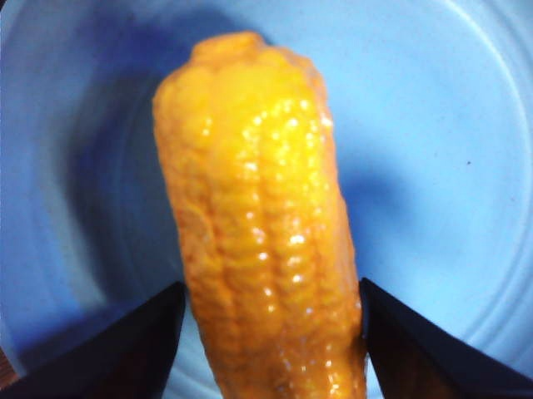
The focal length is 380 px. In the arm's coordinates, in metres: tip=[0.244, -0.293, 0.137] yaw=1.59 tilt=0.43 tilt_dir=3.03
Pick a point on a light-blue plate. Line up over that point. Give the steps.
Light-blue plate: at (430, 78)
Spot straight below the gripper: (275, 290)
Offset right in the picture: about 0.052 m
Offset up in the picture: about 0.070 m
Picture right, in the arm's axes = (cos(yaw), sin(yaw)) = (cos(1.59), sin(1.59)) = (-0.019, 1.000)
Picture up, in the arm's axes = (-sin(yaw), cos(yaw)) = (-1.000, -0.019)
Move = offset right * picture right + offset up * picture up = 0.052 * (-0.019, 1.000) + 0.070 * (-1.000, -0.019) = (-0.071, 0.051) m
Target = tip + move = (0.244, -0.293) + (-0.071, 0.051) = (0.173, -0.242) m
Distance to move = sqrt((-0.071)^2 + 0.051^2) = 0.087 m
Already lined up (within 0.02 m)? 0.087 >= 0.02, so no
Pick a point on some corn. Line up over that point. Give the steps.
Corn: at (243, 128)
Spot straight below the gripper: (275, 290)
Offset right in the picture: about -0.009 m
Offset up in the picture: about 0.043 m
Picture right, in the arm's axes = (cos(yaw), sin(yaw)) = (cos(1.59), sin(1.59)) = (-0.019, 1.000)
Picture up, in the arm's axes = (-sin(yaw), cos(yaw)) = (-1.000, -0.019)
Move = offset right * picture right + offset up * picture up = -0.009 * (-0.019, 1.000) + 0.043 * (-1.000, -0.019) = (-0.043, -0.010) m
Target = tip + move = (0.244, -0.293) + (-0.043, -0.010) = (0.201, -0.303) m
Distance to move = sqrt((-0.043)^2 + (-0.010)^2) = 0.044 m
Already lined up (within 0.02 m)? 0.044 >= 0.02, so no
